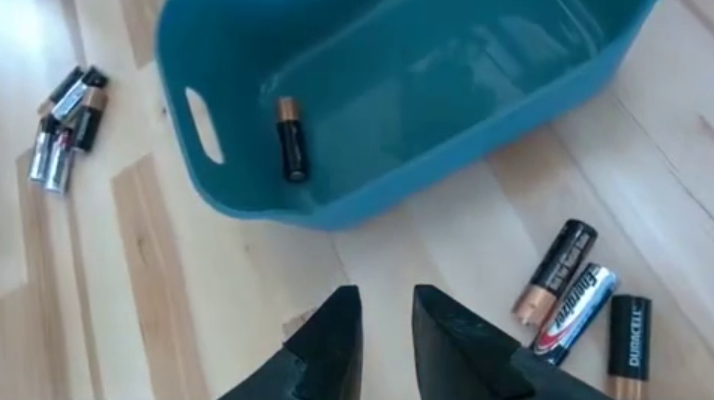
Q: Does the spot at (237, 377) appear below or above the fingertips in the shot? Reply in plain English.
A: In the shot, the spot at (237, 377) is below the fingertips.
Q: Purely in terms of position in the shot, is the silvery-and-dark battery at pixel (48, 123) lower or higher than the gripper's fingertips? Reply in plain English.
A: The silvery-and-dark battery at pixel (48, 123) is higher in the shot.
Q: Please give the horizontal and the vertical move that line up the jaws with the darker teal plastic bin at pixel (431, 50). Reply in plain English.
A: Pointing the fingers straight at the darker teal plastic bin at pixel (431, 50) calls for a shift of 41 millimetres to the right and 52 millimetres up.
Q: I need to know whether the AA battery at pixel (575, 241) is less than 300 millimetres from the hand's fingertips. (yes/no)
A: yes
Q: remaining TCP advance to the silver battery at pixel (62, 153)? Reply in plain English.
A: Looking down the gripper's axis, the fingertips are behind the silver battery at pixel (62, 153) by 257 millimetres.
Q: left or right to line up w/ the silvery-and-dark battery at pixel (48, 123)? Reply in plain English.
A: With respect to the fingers, the silvery-and-dark battery at pixel (48, 123) is located on the left.
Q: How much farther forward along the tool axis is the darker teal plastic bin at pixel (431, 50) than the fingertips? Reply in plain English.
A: Along the gripper's pointing direction, the darker teal plastic bin at pixel (431, 50) lies ahead of the fingertips by 189 millimetres.
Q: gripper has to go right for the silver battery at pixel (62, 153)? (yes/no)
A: no
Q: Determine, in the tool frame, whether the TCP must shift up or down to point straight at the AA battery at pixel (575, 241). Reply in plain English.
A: In the tool frame, the vertical direction toward the AA battery at pixel (575, 241) is down.
